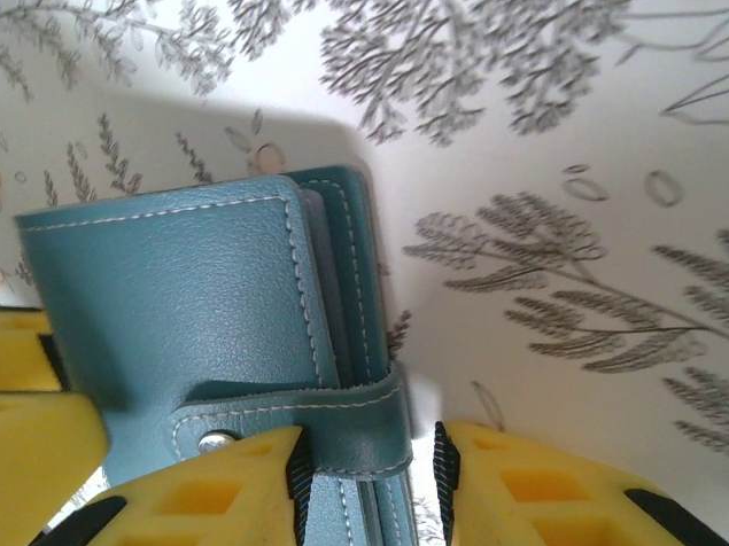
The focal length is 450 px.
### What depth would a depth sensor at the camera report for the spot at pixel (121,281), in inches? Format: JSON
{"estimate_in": 3.6}

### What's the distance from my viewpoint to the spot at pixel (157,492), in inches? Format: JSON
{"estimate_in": 2.5}

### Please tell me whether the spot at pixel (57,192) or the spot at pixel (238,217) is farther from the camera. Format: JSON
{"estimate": "spot at pixel (57,192)"}

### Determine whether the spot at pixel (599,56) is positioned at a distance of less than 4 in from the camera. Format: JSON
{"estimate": true}

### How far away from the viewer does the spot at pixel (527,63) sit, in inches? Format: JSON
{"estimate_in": 2.7}

